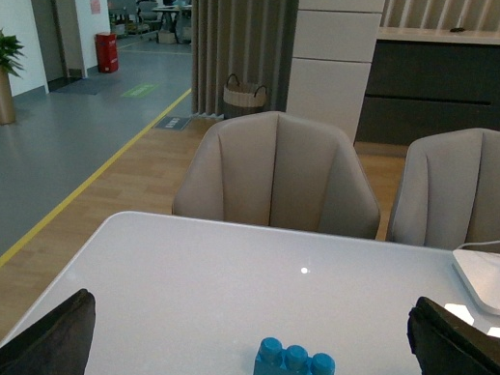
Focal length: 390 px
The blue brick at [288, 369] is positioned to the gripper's right.
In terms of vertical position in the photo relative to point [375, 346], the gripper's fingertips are further up.
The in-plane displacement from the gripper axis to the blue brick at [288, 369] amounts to 0.08 m to the right and 0.30 m down.
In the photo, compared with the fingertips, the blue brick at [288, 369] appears lower.
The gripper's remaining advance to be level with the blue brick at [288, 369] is 0.23 m.
